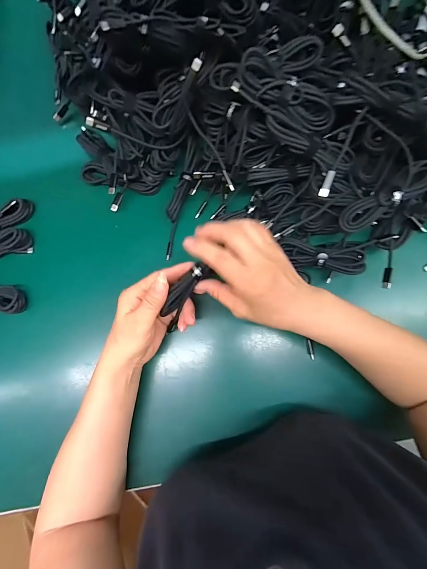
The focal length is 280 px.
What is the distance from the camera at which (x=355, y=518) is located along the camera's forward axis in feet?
0.625

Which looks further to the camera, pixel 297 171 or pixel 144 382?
pixel 144 382

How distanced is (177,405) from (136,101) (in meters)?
0.403

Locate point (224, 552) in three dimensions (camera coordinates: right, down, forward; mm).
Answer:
(8, 199, 201)

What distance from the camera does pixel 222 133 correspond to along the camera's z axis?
0.358 meters

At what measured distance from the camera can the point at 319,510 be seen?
20.6 cm

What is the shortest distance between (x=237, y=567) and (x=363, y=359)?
20.4cm

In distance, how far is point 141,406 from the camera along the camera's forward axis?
1.301ft

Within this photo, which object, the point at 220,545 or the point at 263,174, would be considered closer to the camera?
the point at 220,545

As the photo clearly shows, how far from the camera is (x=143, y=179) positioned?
15.36 inches

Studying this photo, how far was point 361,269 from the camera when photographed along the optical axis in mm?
344

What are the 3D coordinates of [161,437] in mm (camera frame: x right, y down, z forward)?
(-73, 215, 381)

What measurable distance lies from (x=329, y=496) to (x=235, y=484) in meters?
0.084

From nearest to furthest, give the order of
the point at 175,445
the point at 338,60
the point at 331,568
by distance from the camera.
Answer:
the point at 331,568, the point at 338,60, the point at 175,445

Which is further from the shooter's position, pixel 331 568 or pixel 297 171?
pixel 297 171

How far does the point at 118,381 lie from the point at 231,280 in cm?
17.1

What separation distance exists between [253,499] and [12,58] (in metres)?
0.688

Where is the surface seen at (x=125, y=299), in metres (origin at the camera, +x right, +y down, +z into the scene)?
(-0.093, 0.016, 0.288)

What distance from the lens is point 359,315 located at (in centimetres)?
28.8

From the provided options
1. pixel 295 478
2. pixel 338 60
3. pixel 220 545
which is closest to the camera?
pixel 220 545

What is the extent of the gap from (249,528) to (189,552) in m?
0.049

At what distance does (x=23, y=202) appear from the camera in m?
0.389

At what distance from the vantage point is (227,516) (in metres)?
0.227
